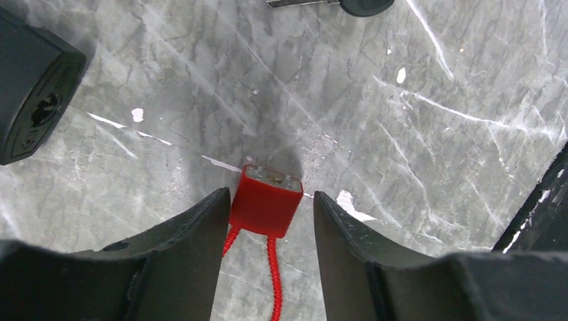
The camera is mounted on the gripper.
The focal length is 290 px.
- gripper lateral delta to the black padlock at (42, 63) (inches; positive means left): +3
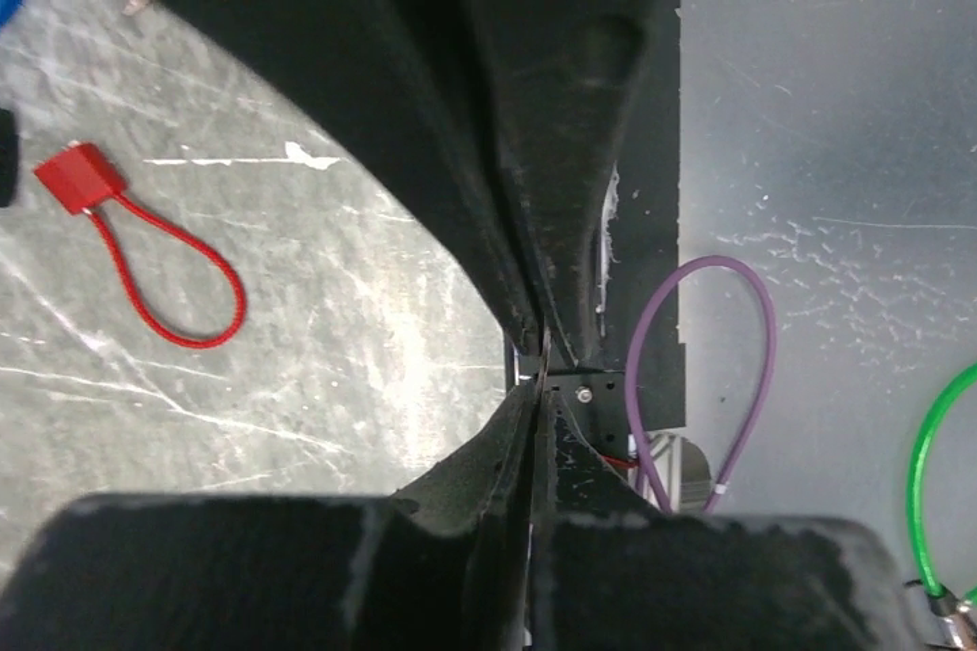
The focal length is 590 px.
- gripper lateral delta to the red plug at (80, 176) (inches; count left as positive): +11
